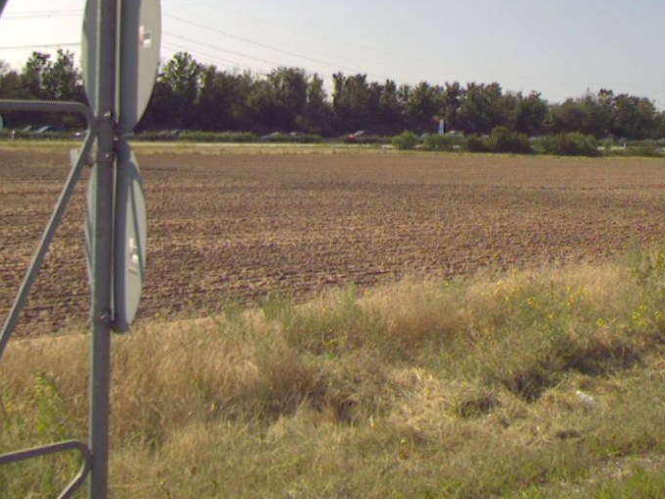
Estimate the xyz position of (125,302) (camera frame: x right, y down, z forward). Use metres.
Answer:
(-2.09, 0.50, 9.78)

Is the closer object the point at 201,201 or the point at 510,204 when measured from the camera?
the point at 201,201

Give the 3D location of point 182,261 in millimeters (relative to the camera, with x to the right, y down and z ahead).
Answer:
(-1960, 141, 12624)

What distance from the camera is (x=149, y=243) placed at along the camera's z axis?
1407cm

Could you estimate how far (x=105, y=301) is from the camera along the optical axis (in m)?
9.87

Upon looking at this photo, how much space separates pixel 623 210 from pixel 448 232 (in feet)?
31.3

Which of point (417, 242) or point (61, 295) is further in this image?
point (417, 242)

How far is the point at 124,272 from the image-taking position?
38.0 feet

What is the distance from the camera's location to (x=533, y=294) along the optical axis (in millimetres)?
8889

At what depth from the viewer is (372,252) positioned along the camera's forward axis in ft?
46.7

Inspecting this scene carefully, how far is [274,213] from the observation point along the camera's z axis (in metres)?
19.7

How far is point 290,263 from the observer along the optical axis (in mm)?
12785

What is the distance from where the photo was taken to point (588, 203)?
27.1 metres

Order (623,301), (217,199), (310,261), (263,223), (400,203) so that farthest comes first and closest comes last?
(400,203) > (217,199) > (263,223) > (310,261) > (623,301)

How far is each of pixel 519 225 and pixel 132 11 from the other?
1773 cm

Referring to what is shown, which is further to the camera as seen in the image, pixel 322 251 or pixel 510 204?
pixel 510 204

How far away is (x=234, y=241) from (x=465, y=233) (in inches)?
192

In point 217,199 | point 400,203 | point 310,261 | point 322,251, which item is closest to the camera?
point 310,261

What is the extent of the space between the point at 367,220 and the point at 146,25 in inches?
640

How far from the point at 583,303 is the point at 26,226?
9889mm

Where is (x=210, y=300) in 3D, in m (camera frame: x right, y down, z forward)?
(-1.24, 0.49, 9.92)

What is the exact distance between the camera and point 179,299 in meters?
10.1

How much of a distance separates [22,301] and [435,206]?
15.2 meters
